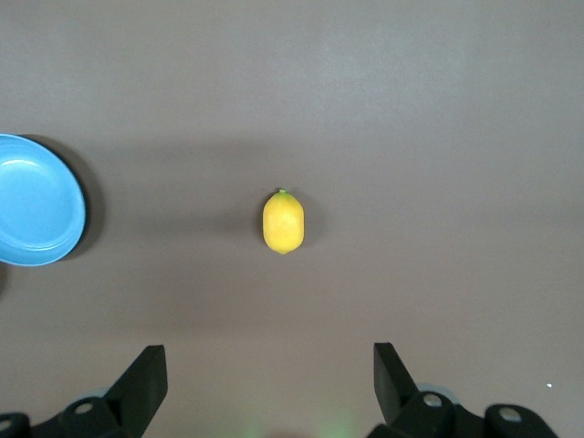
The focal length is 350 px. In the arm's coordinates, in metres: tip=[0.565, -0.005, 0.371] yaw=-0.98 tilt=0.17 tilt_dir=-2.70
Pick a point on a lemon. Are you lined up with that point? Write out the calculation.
Lemon: at (283, 210)
Spot straight below the gripper: (290, 188)
Gap right in the image ≈ -0.009 m
Gap up in the image ≈ -0.020 m
Image right, in the arm's axes = (cos(yaw), sin(yaw)) = (cos(-0.98), sin(-0.98)) = (0.557, -0.830)
Image up, in the arm's axes = (-sin(yaw), cos(yaw)) = (0.830, 0.557)
Move = gap right × image right + gap up × image up = -0.009 × (0.557, -0.830) + (-0.020) × (0.830, 0.557) = (-0.022, -0.004) m
New position = tip + move = (0.565, -0.005) + (-0.022, -0.004) = (0.543, -0.009) m
Distance to move = √((-0.022)² + (-0.004)²) = 0.022 m
Lined up (within 0.02 m)? 0.022 ≥ 0.02, so no
